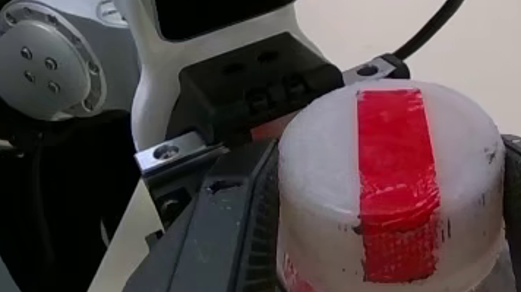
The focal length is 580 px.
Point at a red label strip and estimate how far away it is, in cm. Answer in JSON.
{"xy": [400, 194], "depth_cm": 8.5}
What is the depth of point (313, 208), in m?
0.087
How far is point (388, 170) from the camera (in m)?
0.089
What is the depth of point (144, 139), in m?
0.170
